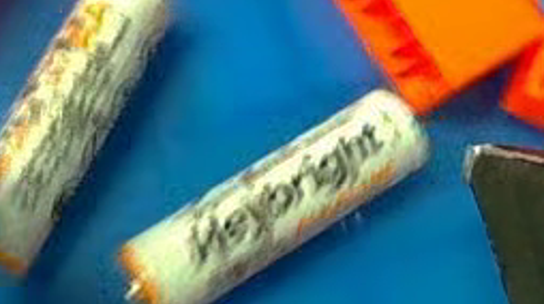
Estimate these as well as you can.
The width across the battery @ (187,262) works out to 0.5 in.
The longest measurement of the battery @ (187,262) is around 2.0 in.
